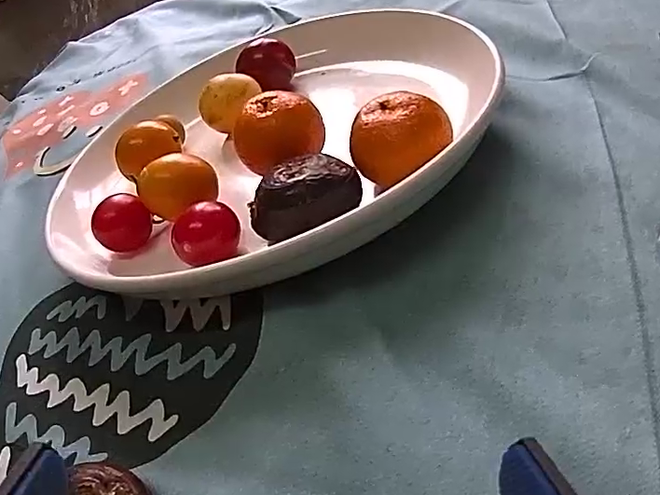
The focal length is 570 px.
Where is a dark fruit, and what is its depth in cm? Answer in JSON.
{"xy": [318, 187], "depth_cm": 22.5}
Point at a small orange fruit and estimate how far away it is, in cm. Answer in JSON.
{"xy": [178, 179], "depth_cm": 26.4}
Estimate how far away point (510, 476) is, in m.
0.105
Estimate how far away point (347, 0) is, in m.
0.449
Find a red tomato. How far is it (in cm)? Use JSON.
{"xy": [203, 234], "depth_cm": 23.6}
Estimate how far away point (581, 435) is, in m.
0.141
